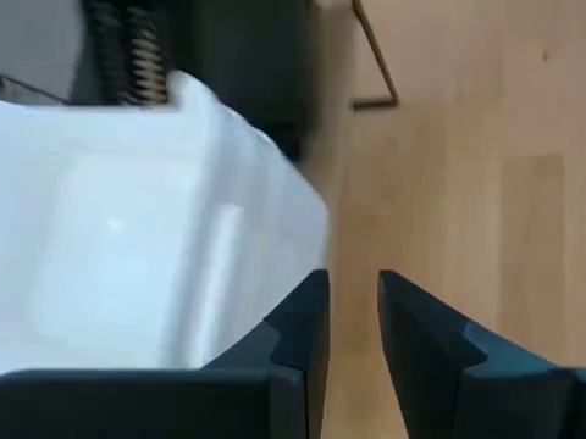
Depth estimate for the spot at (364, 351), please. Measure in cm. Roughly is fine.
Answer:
approx. 36 centimeters
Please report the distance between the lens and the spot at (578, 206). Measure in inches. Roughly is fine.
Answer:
approx. 12 inches
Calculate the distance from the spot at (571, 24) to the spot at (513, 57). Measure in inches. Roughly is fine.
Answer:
approx. 2 inches
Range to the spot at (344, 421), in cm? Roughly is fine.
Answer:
approx. 36 centimeters
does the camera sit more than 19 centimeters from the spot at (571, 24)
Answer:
yep
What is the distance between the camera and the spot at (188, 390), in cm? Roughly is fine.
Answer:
approx. 4 centimeters
